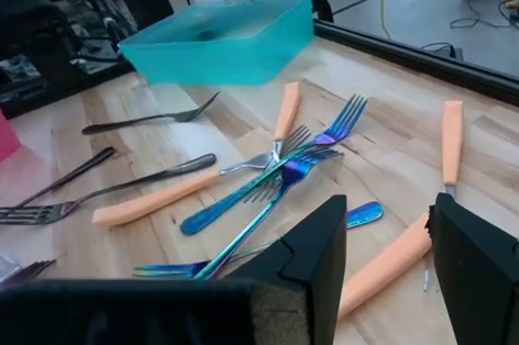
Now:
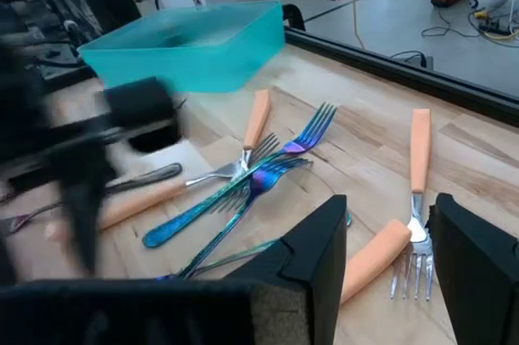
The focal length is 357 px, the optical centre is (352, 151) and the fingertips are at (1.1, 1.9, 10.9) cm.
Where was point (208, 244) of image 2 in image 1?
[243, 232]
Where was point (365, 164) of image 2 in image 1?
[396, 156]
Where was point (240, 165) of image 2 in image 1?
[272, 156]
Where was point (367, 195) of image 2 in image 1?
[399, 187]
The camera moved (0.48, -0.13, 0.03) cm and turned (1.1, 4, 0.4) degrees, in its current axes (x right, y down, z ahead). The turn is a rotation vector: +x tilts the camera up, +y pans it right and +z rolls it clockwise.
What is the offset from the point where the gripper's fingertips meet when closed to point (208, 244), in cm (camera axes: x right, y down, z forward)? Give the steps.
Same point in image 1: (243, 232)
Lens distortion: small
Without the rotation = (243, 232) rotated by (-1.1, -4, -0.4) degrees = (215, 242)
Shift in x = 215 - 208 = 7 px, too small to triangulate
Depth: about 26.3 cm
Right of the camera = (x - centre x) * depth / focal length = (208 - 352) * 26.3 / 357 = -10.6 cm
Down from the camera = (y - centre y) * depth / focal length = (244 - 151) * 26.3 / 357 = 6.9 cm
From the fingertips = (right, down, depth) - fingertips = (-10.6, 6.9, 26.3) - (1.1, 1.9, 10.9) = (-11.7, 5.0, 15.4) cm
Between the fingers? no
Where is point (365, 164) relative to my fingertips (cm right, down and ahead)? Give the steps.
Same point in image 1: (396, 156)
Lens distortion: small
Without the rotation = (396, 156) rotated by (-1.1, -4, -0.4) degrees = (371, 163)
Shift in x = 371 - 365 = 6 px, too small to triangulate
Depth: about 32.0 cm
Right of the camera = (x - centre x) * depth / focal length = (365 - 352) * 32.0 / 357 = 1.2 cm
Down from the camera = (y - centre y) * depth / focal length = (164 - 151) * 32.0 / 357 = 1.2 cm
From the fingertips = (right, down, depth) - fingertips = (1.2, 1.2, 32.0) - (1.1, 1.9, 10.9) = (0.1, -0.7, 21.1) cm
Between the fingers? no
